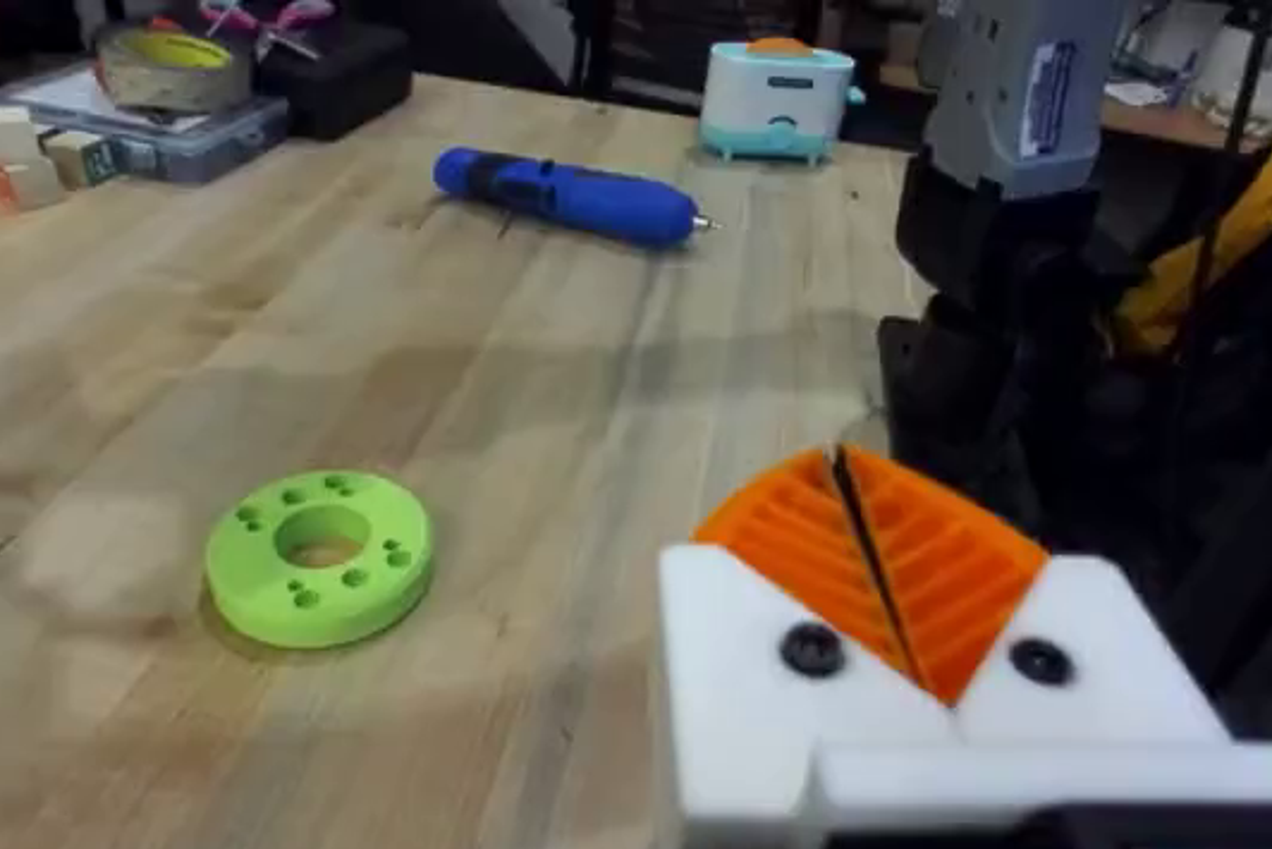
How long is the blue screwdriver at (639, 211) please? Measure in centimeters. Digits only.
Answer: 21.6
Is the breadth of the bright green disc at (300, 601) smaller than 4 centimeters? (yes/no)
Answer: no
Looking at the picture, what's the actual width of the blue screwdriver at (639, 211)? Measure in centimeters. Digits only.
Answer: 4.1
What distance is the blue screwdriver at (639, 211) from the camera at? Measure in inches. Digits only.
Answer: 24.9
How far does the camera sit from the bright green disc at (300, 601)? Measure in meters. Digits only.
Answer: 0.332
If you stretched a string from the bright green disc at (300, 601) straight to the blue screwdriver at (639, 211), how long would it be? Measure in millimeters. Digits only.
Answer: 399
